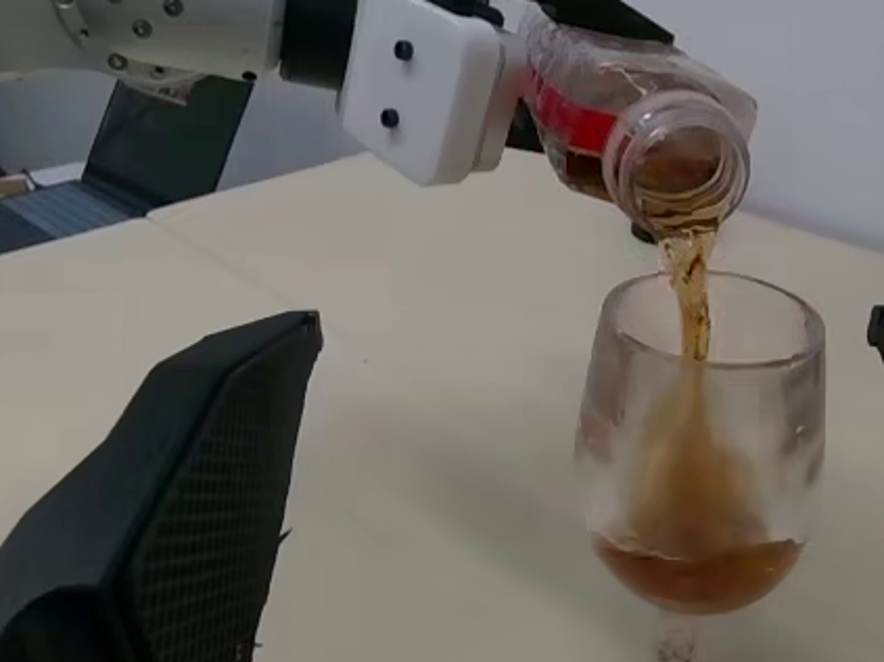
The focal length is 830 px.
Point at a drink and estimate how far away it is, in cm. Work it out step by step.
Pixel: (717, 583)
Endpoints: (614, 574), (781, 578)
Apparent size = √((781 − 614)² + (578 − 574)²) = 167 px
True size ≈ 4.5 cm
Depth = focal length × true size / apparent size = 830 × 4.5 / 167 = 22.4 cm
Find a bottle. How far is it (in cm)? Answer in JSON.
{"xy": [642, 128], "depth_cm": 20.8}
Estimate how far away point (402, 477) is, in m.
0.39
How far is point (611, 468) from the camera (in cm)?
22.1
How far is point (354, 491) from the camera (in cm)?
37.6
